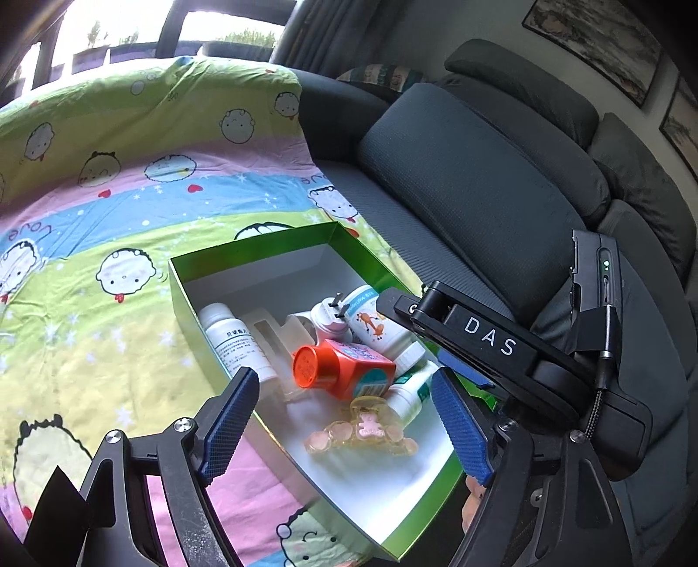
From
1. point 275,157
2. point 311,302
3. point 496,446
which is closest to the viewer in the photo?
point 496,446

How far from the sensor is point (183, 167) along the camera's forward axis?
14.54 inches

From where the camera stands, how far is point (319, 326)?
0.233 meters

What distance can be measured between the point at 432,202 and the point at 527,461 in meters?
0.641

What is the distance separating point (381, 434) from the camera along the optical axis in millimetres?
195

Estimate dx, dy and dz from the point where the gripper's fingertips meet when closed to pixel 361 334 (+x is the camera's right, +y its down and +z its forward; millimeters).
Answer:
(16, 1, 135)

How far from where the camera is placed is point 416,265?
0.486 meters

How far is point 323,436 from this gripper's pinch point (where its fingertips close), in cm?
8.9

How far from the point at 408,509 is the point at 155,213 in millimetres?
459

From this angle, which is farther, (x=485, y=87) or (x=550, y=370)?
(x=485, y=87)

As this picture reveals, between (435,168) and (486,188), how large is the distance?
0.448 ft

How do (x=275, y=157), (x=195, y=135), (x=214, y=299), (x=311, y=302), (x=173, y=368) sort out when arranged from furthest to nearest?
(x=275, y=157) > (x=195, y=135) > (x=311, y=302) > (x=214, y=299) > (x=173, y=368)

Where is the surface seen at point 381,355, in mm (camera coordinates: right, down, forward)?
(32, 52, 240)

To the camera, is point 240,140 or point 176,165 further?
point 240,140

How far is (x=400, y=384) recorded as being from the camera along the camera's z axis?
0.242m

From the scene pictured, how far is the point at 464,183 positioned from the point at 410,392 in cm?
54.8

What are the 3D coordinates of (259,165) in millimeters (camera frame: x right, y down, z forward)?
(-171, -261, 465)

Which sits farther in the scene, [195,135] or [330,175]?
[330,175]

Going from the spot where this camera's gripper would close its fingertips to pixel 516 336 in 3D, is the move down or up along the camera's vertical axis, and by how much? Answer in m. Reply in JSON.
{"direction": "up", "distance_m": 0.020}

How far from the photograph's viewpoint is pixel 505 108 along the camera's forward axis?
0.555 m

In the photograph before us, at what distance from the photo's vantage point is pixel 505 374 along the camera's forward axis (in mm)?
86

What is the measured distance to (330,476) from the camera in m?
0.188

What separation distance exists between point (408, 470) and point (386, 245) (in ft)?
1.193

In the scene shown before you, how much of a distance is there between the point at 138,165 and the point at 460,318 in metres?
0.550

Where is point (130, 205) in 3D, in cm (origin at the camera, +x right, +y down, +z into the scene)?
(-31.5, -13.6, 28.1)

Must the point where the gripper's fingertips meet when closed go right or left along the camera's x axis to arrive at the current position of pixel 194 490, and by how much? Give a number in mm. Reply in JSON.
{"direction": "left", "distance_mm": 37}

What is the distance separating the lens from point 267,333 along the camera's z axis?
23.0cm
